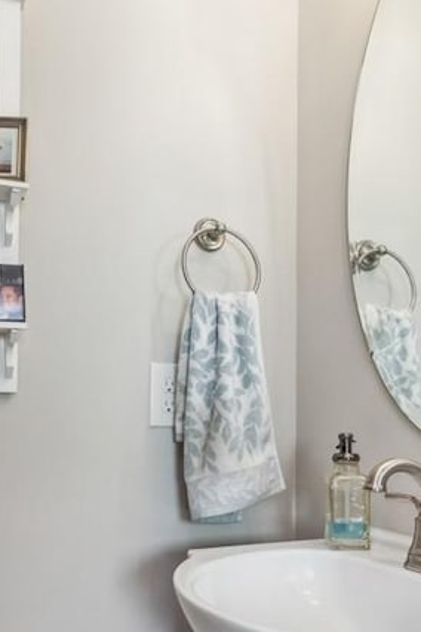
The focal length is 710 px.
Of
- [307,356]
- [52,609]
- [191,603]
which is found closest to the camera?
[191,603]

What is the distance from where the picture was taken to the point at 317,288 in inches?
63.6

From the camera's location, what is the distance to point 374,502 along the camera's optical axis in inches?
54.1

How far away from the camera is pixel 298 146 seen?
68.0 inches

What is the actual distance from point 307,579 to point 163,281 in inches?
26.2

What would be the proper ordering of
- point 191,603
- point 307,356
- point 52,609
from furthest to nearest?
point 307,356
point 52,609
point 191,603

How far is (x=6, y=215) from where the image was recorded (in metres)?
1.31

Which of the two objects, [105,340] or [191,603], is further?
[105,340]

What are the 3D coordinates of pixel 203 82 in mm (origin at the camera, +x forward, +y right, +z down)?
(1611, -19, -499)

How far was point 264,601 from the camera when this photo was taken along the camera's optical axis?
1.17 metres

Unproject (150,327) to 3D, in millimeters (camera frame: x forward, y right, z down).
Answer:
(1486, -128, 28)

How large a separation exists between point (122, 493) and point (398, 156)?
2.79ft

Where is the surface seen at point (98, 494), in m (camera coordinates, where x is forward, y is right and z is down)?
(1.40, -0.23, 0.37)

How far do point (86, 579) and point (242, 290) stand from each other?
2.34ft

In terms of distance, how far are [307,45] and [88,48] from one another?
522 millimetres

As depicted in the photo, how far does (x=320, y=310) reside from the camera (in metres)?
1.60

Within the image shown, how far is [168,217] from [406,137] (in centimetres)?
49

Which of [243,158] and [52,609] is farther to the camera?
[243,158]

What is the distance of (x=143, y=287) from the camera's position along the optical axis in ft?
4.88

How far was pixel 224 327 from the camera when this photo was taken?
1474 millimetres

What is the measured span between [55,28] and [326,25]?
0.59 metres

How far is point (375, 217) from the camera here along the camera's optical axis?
1448mm

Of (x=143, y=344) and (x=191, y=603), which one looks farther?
(x=143, y=344)
